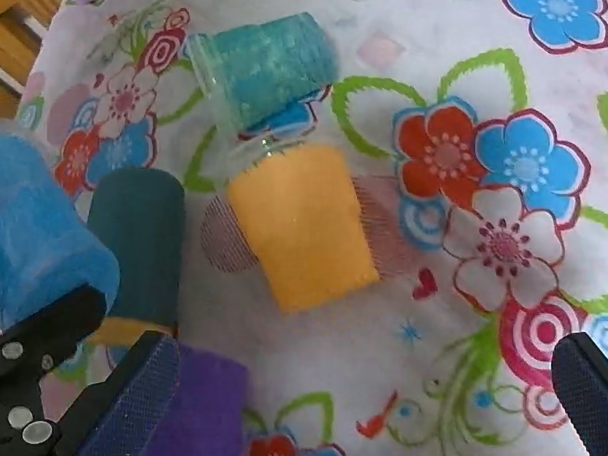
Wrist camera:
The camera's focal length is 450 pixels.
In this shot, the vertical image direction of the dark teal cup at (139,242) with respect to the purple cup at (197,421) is up.
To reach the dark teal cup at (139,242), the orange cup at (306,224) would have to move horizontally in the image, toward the left.
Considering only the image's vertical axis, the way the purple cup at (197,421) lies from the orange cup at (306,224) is down.
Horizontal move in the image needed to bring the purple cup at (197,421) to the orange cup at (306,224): right.
